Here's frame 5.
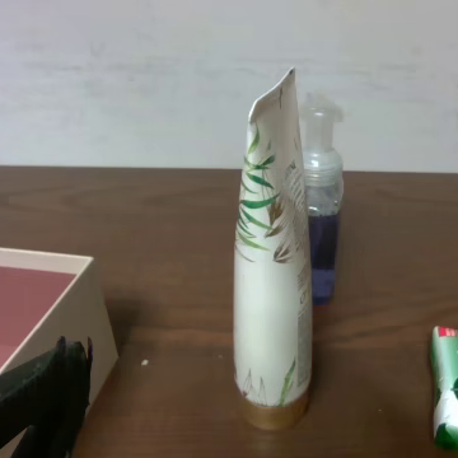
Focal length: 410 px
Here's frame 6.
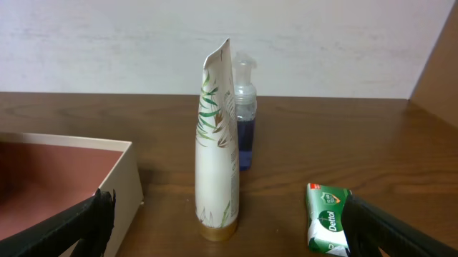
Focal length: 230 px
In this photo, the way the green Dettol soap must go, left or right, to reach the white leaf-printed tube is left.
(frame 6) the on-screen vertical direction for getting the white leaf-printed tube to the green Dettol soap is down
